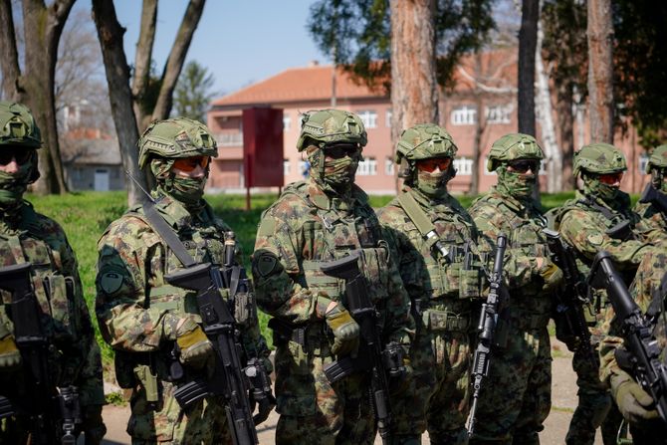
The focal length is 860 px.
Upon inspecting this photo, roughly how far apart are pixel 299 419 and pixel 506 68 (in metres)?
45.8

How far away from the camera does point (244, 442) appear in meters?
4.28

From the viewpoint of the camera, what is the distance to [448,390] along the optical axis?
19.2ft

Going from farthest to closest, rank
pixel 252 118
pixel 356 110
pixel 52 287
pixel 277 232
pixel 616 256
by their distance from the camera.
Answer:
pixel 356 110 > pixel 252 118 > pixel 616 256 > pixel 277 232 > pixel 52 287

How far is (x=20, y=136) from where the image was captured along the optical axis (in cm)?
413

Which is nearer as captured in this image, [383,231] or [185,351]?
[185,351]

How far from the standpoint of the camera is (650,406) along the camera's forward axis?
3.98 metres

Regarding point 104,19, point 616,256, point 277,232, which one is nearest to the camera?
point 277,232

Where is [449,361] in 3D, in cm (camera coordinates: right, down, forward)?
(78, 94, 580)

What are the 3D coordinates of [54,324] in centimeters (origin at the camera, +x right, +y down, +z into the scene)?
(-133, 48, 412)

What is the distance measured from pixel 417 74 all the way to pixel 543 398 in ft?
14.2

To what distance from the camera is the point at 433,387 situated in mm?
5633

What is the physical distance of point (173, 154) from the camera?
181 inches

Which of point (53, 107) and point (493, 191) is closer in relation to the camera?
point (493, 191)

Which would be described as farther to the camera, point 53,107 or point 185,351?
point 53,107

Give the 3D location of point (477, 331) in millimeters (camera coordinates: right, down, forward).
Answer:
(1015, 765, 6086)

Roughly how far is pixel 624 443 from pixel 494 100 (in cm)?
4196

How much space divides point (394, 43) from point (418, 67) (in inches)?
17.5

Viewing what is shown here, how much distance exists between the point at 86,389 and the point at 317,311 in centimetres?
130

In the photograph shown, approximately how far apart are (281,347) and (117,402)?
3071 mm

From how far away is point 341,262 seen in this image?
4.78 m

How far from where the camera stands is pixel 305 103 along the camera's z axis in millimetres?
65688

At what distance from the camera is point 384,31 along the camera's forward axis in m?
19.5
